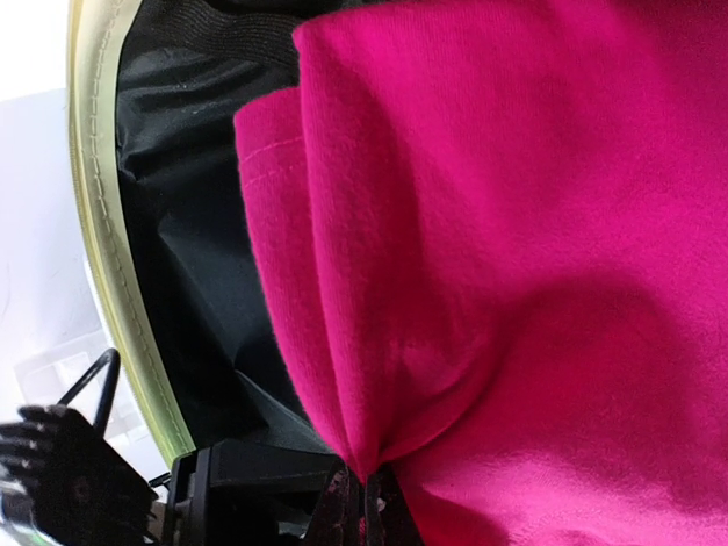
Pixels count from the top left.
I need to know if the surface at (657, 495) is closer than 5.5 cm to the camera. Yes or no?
no
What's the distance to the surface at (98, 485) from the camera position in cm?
7.9 cm
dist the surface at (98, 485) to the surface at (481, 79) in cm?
13.6 cm
